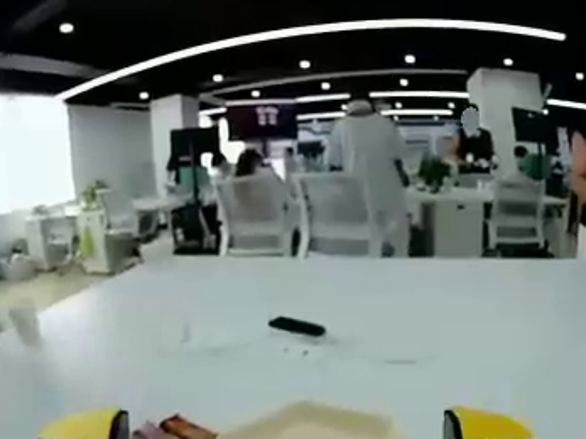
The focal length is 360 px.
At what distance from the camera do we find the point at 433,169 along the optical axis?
3.021 metres

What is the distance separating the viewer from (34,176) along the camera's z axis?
13.686ft

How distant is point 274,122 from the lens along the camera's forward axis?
2.993 metres

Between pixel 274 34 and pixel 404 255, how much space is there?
3015 millimetres

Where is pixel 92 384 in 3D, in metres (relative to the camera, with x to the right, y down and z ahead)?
(-0.325, 0.260, 0.466)

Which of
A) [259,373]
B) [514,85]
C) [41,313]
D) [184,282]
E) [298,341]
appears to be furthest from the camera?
[514,85]

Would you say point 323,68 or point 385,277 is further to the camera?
point 323,68

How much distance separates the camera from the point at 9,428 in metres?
0.321

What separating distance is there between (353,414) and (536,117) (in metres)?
3.928

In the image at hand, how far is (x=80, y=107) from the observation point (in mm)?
4872

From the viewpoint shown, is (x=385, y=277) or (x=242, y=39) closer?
(x=385, y=277)

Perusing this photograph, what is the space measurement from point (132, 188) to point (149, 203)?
2.171 meters

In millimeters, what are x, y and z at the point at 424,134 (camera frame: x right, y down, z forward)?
(1961, -1298, 5001)

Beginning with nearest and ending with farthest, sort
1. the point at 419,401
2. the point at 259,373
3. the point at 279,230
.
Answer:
the point at 419,401
the point at 259,373
the point at 279,230

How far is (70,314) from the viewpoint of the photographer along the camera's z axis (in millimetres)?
743

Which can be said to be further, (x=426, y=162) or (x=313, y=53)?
(x=313, y=53)

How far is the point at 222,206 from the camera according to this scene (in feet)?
7.728

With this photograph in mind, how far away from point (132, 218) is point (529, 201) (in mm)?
3896

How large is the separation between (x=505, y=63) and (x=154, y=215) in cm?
551.3

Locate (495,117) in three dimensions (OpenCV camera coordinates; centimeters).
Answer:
(313.3, -164.3, 476.8)

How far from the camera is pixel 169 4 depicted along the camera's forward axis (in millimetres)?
3155

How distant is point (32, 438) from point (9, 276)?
15.000 ft

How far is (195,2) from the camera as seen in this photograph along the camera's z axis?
3.213 metres
